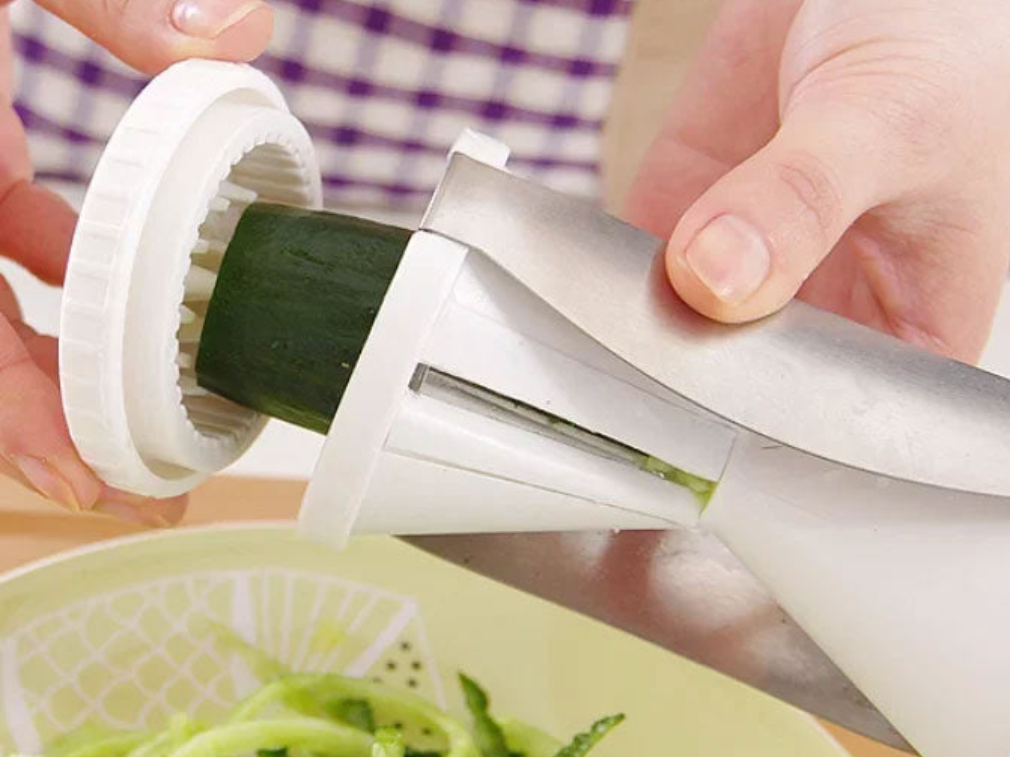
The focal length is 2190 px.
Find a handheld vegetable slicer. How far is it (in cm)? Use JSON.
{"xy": [649, 446], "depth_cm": 36.2}
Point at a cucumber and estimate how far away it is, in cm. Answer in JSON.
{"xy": [295, 309], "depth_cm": 35.9}
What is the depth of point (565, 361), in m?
0.35
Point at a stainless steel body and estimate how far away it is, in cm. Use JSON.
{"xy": [777, 407], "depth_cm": 34.5}
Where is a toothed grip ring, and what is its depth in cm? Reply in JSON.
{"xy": [169, 271], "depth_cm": 34.7}
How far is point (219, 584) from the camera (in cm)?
47.9
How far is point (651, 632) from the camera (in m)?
0.46
